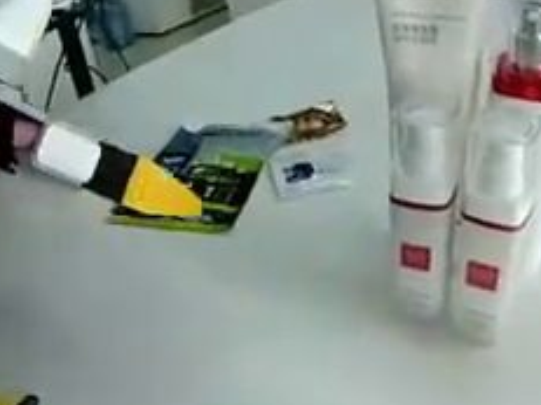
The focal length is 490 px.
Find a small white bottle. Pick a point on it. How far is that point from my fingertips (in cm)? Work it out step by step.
Where the fingertips would meet: pixel (351, 376), depth: about 12.8 cm
Small white bottle: pixel (425, 167), depth: about 20.3 cm
Forward = object depth - fingertip depth = 20.3 - 12.8 = 7.5 cm
Right of the fingertips: about 3.6 cm
Down from the fingertips: about -5.9 cm
Distance = sqrt(forward^2 + right^2 + down^2) = sqrt(7.5^2 + 3.6^2 + (-5.9)^2) = 10.2 cm
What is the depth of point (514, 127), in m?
0.18
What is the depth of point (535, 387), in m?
0.20
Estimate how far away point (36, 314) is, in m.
0.29
